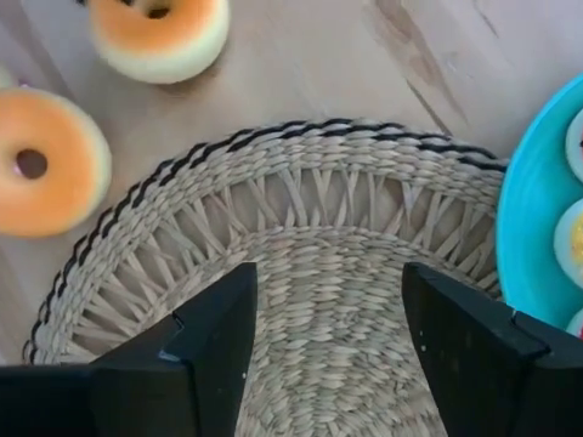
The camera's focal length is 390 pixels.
what is distance of the surface at [271, 305] to the camera
About 0.220 meters from the camera.
Please report the distance between the lens and the surface at [379, 115].
0.224 meters or so.
Find the depth of the surface at [294, 335].
Around 0.217 meters.
How far is it from the surface at [531, 50] over to the surface at [374, 391]?
The distance is about 0.207 meters.
Along the viewing direction, how far away is the surface at [374, 391]?
I'd estimate 0.210 meters.
Say the depth of the surface at [194, 90].
0.241 meters or so.
quick q: the surface at [484, 282] under 0.5 meters from the cam? True or false?
True
How far from the camera would you say the surface at [531, 50] is?
Looks like 0.214 meters.
